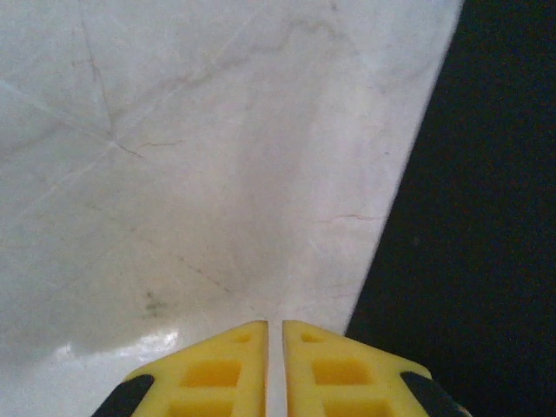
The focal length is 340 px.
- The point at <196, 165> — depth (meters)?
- ~0.085 m
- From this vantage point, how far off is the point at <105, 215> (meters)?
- ~0.078 m
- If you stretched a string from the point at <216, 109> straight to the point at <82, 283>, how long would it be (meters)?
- ~0.052 m
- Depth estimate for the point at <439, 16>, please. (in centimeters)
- ~11.5 cm
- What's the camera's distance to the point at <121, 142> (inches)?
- ~3.0 in
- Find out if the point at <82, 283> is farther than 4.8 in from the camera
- no
